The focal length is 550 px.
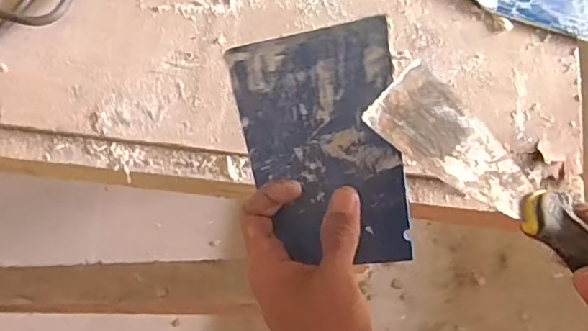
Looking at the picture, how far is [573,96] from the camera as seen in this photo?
42.9 centimetres

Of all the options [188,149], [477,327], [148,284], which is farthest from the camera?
[477,327]

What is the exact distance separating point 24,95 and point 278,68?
0.722 ft

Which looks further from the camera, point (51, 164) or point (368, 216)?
point (51, 164)

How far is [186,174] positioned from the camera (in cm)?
42.7

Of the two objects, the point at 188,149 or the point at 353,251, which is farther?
the point at 188,149

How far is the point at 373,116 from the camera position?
0.258 meters

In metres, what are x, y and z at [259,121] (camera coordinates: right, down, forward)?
(-0.021, -0.028, 0.346)

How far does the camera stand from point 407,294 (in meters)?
1.336

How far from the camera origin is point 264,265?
309 mm

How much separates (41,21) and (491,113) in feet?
1.211

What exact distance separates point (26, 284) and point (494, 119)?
1.507 ft

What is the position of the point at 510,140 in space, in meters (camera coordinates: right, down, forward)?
(0.171, -0.020, 0.420)

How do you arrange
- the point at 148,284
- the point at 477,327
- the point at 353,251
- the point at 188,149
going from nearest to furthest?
the point at 353,251 < the point at 188,149 < the point at 148,284 < the point at 477,327

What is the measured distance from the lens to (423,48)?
1.460 feet

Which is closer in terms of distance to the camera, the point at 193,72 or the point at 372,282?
the point at 193,72

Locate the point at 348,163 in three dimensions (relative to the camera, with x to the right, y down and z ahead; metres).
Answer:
(0.033, -0.001, 0.321)

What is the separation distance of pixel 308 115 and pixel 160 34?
0.185m

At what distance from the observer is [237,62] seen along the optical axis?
362mm

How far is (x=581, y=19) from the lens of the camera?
1.460 ft

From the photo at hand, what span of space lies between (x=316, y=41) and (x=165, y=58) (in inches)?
6.25

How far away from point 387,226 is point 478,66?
20.2cm

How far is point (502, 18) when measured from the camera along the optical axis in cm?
44.9
